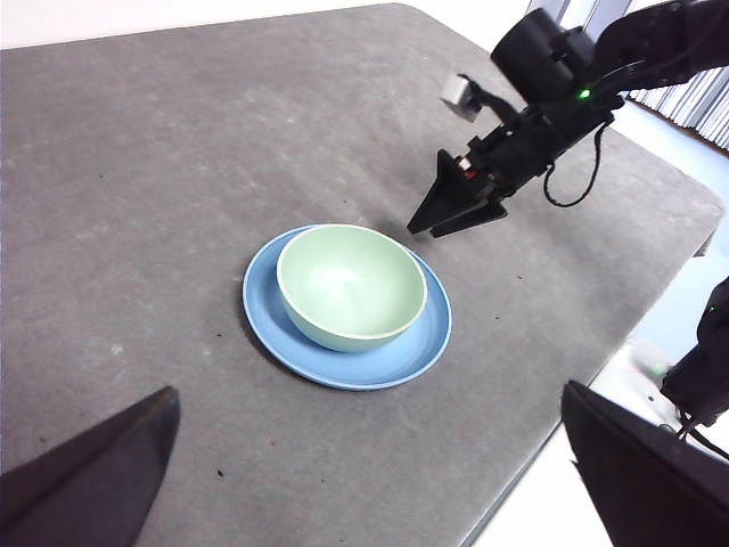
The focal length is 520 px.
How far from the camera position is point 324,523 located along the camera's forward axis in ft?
1.208

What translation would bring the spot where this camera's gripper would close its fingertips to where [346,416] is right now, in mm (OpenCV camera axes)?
(-23, 88, 306)

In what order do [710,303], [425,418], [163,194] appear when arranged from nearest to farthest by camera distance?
1. [425,418]
2. [710,303]
3. [163,194]

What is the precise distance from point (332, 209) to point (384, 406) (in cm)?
25.8

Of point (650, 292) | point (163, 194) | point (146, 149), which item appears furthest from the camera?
point (650, 292)

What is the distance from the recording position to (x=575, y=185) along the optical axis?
0.785 m

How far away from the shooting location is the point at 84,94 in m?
0.641

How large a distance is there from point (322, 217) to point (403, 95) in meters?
0.355

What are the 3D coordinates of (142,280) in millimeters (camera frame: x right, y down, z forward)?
(-210, 6, 473)

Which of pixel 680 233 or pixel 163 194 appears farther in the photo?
pixel 680 233

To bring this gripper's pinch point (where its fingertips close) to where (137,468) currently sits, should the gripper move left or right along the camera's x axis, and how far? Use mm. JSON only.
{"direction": "left", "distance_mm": 48}

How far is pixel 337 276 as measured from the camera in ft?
1.700

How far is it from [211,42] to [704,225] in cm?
81.0

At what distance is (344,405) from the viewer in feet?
1.431

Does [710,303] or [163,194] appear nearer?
[710,303]

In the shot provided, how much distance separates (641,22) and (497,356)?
0.312 metres

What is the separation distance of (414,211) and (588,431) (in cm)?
54.8

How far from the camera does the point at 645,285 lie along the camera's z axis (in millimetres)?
654

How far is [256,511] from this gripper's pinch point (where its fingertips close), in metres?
0.288

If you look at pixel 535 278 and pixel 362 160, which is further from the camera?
pixel 362 160

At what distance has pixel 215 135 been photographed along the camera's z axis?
649 mm

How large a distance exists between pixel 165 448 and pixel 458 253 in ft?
1.702

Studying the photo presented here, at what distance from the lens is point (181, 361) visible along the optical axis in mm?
427

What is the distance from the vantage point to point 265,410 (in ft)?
1.361

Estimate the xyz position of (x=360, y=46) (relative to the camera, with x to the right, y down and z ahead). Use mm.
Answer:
(-23, -410, 931)

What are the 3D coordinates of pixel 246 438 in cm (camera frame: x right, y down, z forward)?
(-9.7, 12.5, 39.5)

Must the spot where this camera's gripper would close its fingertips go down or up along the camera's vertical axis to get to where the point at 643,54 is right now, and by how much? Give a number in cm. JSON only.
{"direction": "up", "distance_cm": 20.4}
